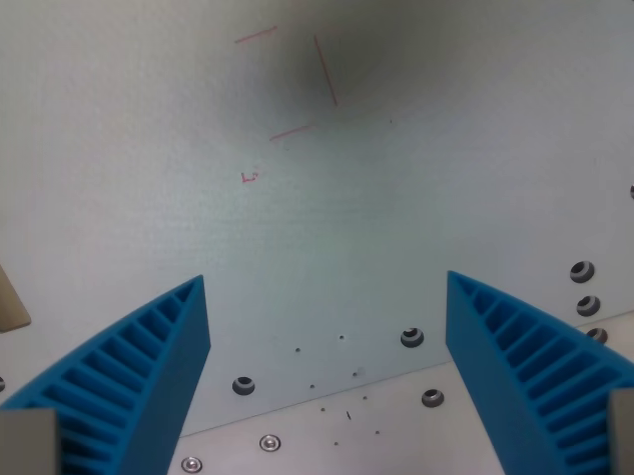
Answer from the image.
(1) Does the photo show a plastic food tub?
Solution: no
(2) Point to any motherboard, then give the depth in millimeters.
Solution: The camera can't see the motherboard from here.
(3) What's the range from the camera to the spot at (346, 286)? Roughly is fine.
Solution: The camera is 350 mm from the spot at (346, 286).
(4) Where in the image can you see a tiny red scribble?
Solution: (248, 177)
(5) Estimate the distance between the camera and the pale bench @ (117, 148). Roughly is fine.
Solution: Estimated at 316 mm.
